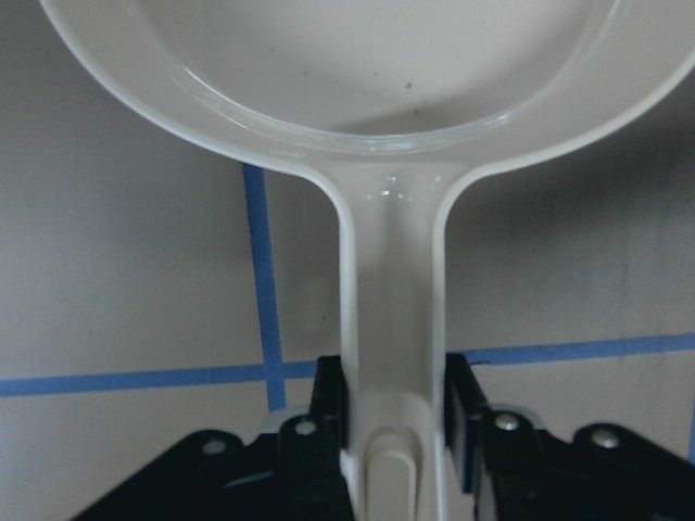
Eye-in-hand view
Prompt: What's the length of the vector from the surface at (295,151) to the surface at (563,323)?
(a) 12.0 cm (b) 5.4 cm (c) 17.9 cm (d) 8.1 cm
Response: (c) 17.9 cm

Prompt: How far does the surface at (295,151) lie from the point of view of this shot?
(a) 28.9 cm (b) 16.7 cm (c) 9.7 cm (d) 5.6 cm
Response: (b) 16.7 cm

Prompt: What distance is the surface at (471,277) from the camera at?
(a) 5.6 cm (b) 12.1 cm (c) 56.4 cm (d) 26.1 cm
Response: (d) 26.1 cm

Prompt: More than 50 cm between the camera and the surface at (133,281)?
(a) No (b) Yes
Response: (a) No

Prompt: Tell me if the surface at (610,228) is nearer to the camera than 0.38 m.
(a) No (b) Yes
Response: (b) Yes

